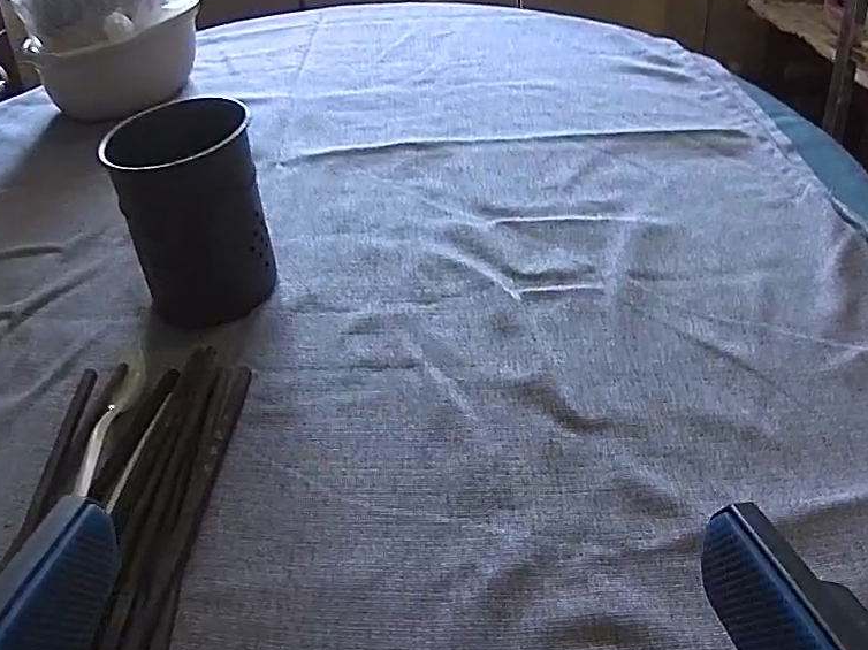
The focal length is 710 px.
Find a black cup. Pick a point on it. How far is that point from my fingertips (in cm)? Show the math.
Where the fingertips would meet: pixel (408, 490), depth ≈ 12.9 cm
Black cup: pixel (182, 167), depth ≈ 31.7 cm
Forward = object depth − fingertip depth = 31.7 − 12.9 = 18.8 cm
Right of the fingertips ≈ -10.4 cm
Down from the fingertips ≈ -9.7 cm
Straight-line distance = √(forward² + right² + down²) = √(18.8² + (-10.4)² + (-9.7)²) = 23.6 cm
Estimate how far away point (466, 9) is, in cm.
79.8
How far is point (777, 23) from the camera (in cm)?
116.0
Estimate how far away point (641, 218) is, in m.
0.431
